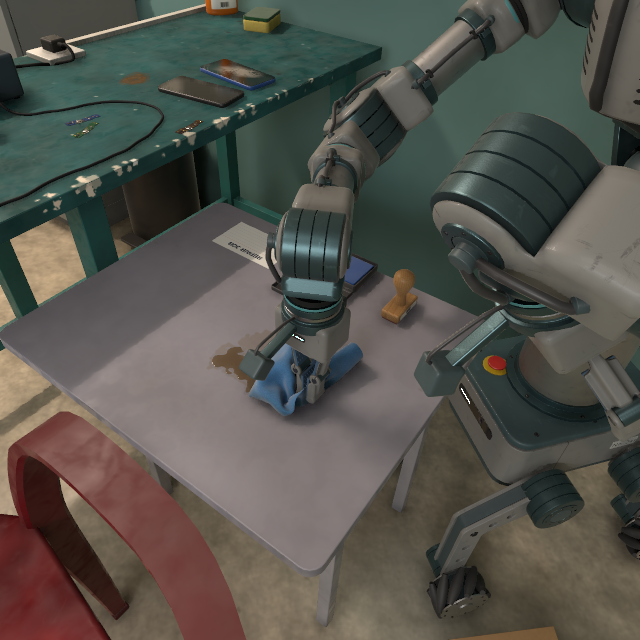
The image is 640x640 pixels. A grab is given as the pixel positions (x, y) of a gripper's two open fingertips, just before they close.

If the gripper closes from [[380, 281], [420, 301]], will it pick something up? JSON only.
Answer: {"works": true}

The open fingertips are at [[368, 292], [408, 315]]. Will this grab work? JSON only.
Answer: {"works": false, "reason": "misses"}

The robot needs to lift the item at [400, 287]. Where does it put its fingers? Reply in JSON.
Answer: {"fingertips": [[388, 281], [418, 295]]}

